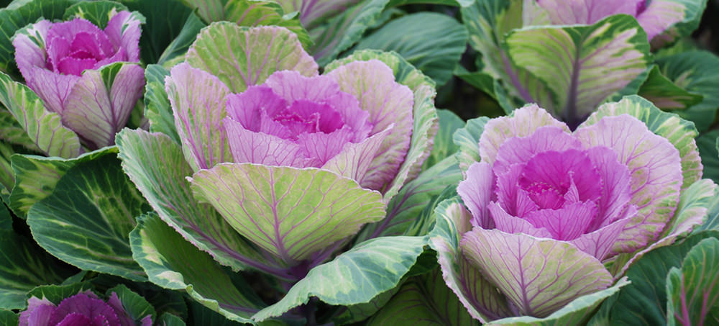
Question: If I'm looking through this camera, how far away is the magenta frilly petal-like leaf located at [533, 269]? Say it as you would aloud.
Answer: seventy centimetres

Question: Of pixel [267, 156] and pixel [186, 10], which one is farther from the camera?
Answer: pixel [186, 10]

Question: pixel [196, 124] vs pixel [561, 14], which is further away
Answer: pixel [561, 14]

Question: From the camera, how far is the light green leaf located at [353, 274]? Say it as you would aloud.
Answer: seventy-two centimetres

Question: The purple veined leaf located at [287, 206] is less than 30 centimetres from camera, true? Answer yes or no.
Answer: no

